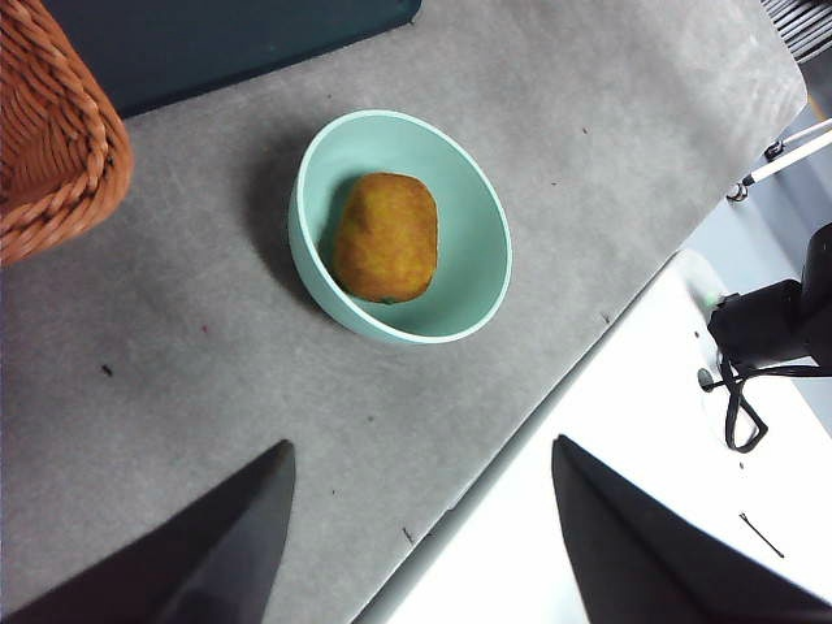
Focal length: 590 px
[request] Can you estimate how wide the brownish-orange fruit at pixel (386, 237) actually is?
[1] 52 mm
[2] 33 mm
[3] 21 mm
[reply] [1] 52 mm
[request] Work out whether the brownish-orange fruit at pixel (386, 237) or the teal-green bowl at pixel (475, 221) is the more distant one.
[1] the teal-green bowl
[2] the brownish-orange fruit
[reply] [1] the teal-green bowl
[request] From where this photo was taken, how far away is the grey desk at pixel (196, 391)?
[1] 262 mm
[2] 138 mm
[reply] [1] 262 mm
